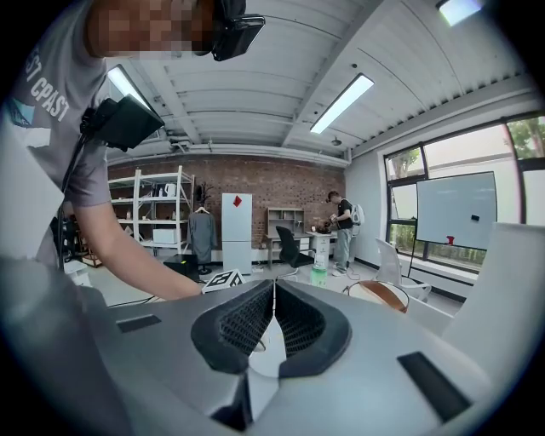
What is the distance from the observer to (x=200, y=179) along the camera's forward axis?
2633mm

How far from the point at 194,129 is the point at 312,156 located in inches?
102.66

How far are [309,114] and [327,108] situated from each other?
649mm

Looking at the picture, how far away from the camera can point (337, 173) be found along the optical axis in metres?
3.296

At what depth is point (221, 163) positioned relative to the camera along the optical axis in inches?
106.81

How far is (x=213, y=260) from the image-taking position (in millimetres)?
2689

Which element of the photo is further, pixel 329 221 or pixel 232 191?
pixel 329 221

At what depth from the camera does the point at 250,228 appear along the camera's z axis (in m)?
2.306

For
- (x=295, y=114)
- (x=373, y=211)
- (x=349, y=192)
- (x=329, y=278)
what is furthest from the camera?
(x=349, y=192)

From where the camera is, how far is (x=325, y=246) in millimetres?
2698

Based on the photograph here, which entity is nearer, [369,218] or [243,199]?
[243,199]

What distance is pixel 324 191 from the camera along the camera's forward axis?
10.598ft

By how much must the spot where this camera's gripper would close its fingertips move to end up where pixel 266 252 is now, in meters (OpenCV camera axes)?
(-0.151, 0.742, 2.850)

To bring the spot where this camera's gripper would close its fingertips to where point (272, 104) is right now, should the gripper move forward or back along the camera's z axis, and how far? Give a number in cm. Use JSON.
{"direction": "forward", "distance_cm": 155.8}

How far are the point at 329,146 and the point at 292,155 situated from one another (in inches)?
42.72

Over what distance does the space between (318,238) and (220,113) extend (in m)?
3.028

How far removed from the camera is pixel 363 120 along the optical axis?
1.752 m

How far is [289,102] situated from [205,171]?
2184 millimetres

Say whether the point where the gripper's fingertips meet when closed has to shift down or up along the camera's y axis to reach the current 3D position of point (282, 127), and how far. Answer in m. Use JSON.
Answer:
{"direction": "up", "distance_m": 1.873}

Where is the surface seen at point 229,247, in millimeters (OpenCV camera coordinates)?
(-803, 528, 2257)

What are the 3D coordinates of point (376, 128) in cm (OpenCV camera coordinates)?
(203.6, -178.5, 185.0)

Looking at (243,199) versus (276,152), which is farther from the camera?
(276,152)

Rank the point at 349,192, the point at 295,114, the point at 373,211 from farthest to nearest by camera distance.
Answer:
the point at 349,192
the point at 373,211
the point at 295,114

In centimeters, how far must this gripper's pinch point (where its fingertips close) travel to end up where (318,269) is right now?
43.1

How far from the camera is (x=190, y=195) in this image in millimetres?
2579

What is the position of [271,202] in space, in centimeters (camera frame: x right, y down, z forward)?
(-5.9, -37.2, 297.9)

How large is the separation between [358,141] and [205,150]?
345.7 centimetres
